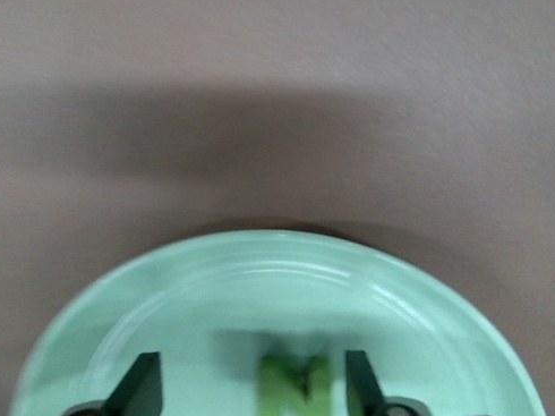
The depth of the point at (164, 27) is 152 millimeters.
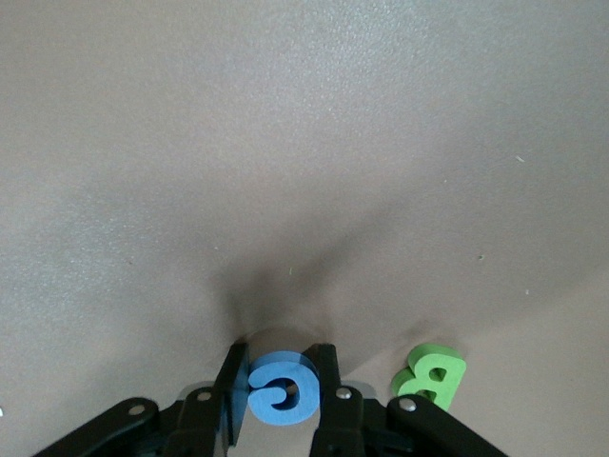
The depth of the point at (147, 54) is 130 millimeters.
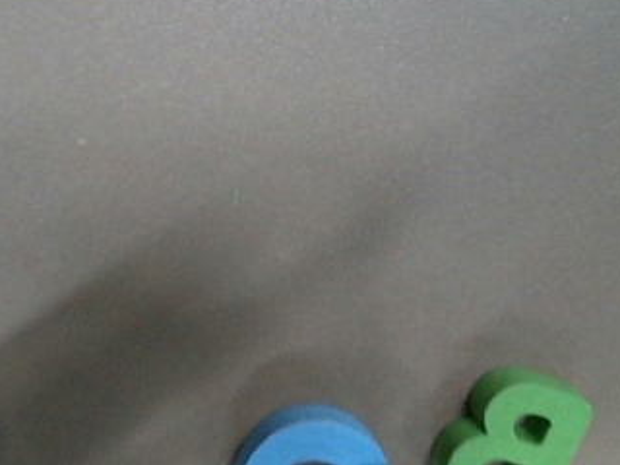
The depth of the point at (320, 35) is 141 millimeters.
